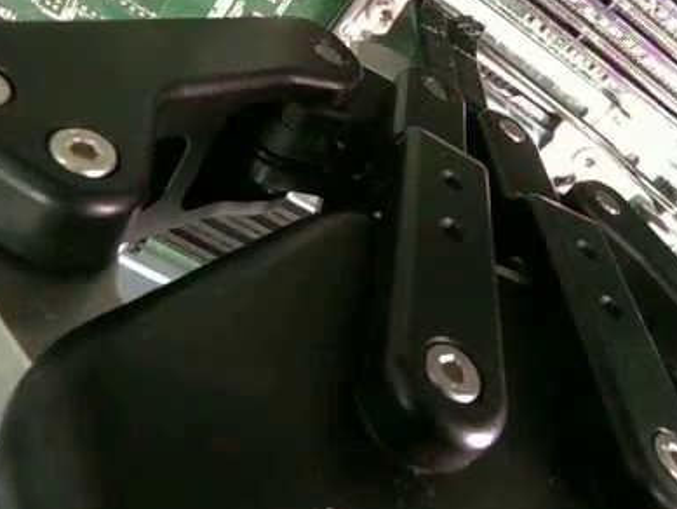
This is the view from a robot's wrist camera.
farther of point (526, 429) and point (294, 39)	point (294, 39)
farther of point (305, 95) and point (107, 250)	point (305, 95)
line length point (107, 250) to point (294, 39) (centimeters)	5.4
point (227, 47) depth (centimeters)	10.2
